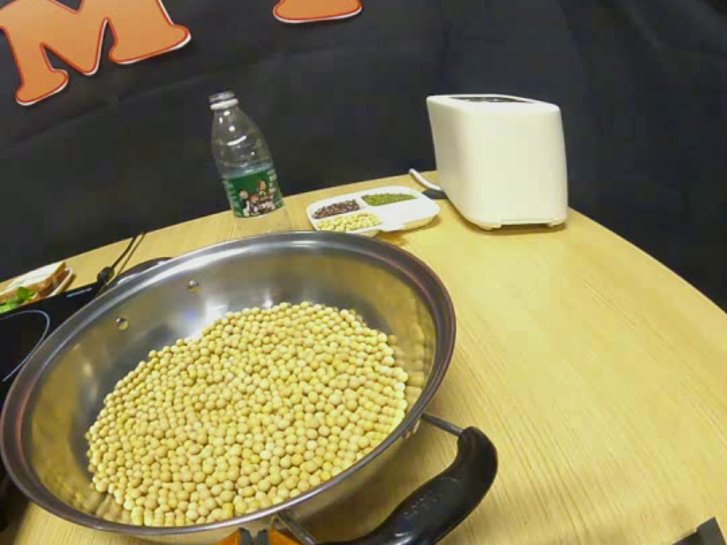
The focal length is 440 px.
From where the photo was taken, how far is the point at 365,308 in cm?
30.4

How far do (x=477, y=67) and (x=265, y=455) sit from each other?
87.1cm

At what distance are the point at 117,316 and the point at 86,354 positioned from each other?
45 mm

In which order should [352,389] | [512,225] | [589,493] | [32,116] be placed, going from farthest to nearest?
[32,116], [512,225], [352,389], [589,493]

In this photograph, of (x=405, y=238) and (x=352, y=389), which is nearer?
(x=352, y=389)

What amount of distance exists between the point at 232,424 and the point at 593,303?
30.1cm

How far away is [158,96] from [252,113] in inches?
7.11

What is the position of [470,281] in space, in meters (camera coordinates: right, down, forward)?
(0.098, 0.007, 0.387)

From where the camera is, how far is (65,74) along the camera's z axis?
0.59 m

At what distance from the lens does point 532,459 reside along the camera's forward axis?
202 mm

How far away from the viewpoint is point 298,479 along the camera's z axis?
18.8 cm

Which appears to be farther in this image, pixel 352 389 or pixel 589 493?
pixel 352 389

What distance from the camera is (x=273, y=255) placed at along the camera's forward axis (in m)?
0.34

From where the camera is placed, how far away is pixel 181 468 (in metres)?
0.20

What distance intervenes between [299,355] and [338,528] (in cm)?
13.6

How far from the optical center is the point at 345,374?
0.26 meters

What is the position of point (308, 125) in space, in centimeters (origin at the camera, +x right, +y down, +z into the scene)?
(-8.6, -32.1, 78.5)

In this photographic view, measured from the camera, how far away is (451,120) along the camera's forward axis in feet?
1.50

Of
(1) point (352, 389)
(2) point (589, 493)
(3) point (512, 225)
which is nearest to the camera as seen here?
(2) point (589, 493)

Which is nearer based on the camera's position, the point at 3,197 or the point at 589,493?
the point at 589,493

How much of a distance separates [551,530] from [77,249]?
0.93 m

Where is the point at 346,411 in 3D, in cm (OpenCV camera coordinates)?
(-0.7, 8.7, 23.0)

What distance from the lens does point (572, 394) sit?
241 mm
